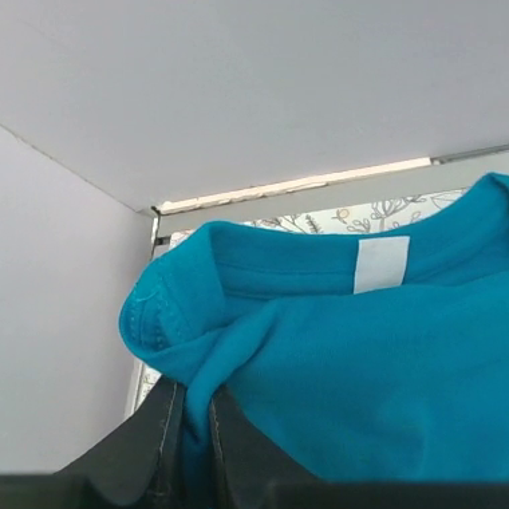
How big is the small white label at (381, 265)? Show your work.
Real size: about 1.7 cm
Edge pixels: (381, 239), (381, 288)
Size in pixels = 288 - 239 = 49 px
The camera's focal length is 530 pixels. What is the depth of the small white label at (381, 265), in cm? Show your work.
Depth = focal length * real size / size in pixels = 530 * 1.7 / 49 = 18.4 cm
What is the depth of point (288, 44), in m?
0.267
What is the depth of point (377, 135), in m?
0.329
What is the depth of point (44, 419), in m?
0.399
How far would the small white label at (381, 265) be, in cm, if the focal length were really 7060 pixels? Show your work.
Depth = focal length * real size / size in pixels = 7060 * 1.7 / 49 = 244.9 cm
